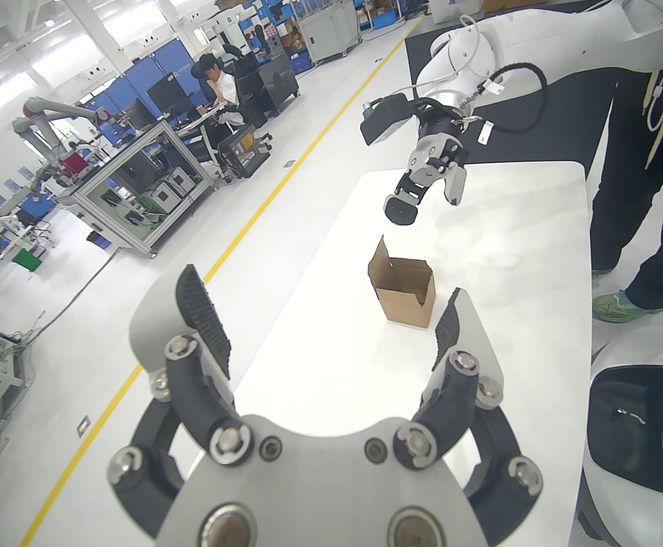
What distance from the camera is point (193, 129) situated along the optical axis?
2788mm

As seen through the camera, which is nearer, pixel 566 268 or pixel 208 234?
pixel 566 268

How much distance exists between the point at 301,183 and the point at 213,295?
4.313ft

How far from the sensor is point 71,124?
4.798 meters

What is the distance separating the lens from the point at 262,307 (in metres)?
1.630

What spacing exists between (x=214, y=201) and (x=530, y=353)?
125.46 inches

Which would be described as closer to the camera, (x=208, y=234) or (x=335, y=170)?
(x=335, y=170)

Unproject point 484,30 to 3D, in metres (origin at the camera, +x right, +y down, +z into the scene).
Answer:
(0.239, -0.366, 0.333)

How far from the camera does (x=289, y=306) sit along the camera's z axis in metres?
0.646

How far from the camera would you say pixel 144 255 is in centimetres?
284.1

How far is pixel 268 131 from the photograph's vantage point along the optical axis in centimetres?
371.0

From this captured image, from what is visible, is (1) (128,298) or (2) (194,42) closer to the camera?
(1) (128,298)

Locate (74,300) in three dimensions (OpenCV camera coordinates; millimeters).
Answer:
(-3142, 301, 2945)

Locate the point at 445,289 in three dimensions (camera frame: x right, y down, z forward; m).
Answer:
(0.251, 0.028, 0.506)

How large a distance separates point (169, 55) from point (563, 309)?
8.572 metres

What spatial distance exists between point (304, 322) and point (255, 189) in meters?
2.438

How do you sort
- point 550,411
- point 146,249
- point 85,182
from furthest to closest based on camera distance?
point 146,249 > point 85,182 > point 550,411

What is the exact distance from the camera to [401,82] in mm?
2924

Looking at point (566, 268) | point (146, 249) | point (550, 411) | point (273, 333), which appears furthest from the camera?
point (146, 249)

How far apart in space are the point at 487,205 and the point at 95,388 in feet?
8.906

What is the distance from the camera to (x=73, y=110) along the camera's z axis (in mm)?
2184

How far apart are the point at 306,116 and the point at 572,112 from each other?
3.274 meters

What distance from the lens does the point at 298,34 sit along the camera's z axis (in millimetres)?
6165
